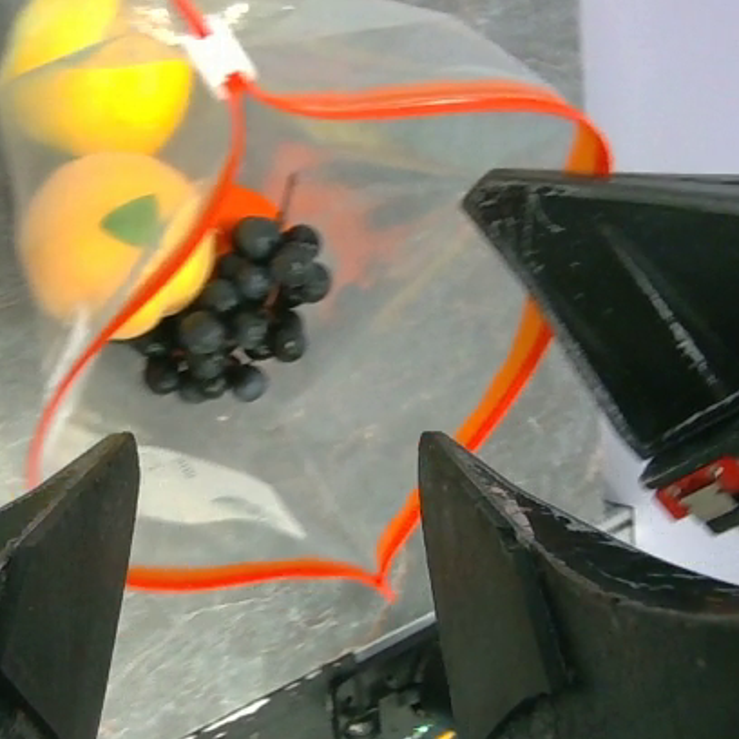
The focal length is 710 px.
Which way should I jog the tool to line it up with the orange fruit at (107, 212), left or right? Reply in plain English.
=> Left, that's it.
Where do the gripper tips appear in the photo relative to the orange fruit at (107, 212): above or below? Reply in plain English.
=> In the photo, the gripper tips are below the orange fruit at (107, 212).
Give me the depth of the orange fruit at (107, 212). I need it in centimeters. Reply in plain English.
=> Somewhere near 25.8 cm.
